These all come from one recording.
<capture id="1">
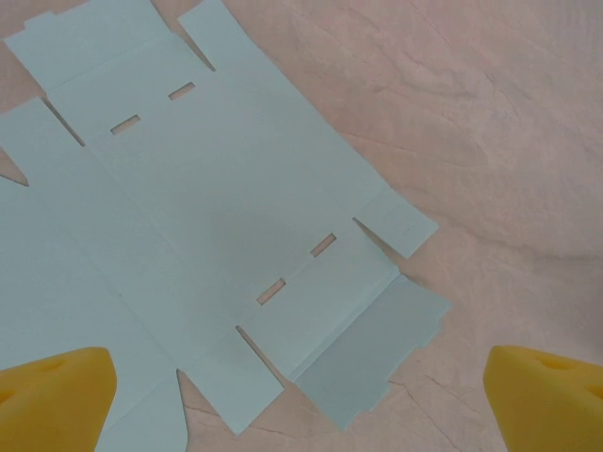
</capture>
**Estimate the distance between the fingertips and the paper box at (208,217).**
157 mm.

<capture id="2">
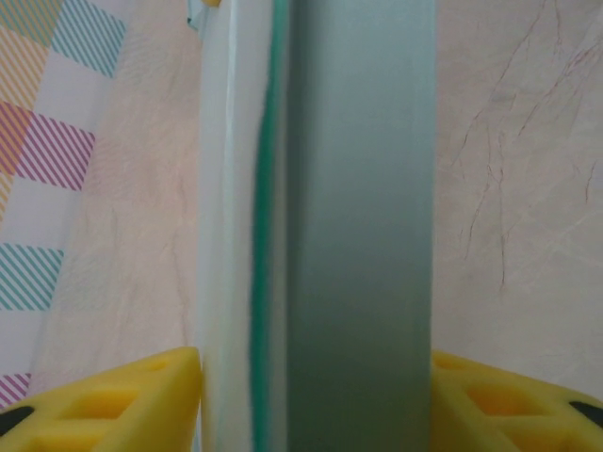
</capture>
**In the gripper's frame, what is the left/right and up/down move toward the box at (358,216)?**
Right: 10 mm; up: 46 mm.

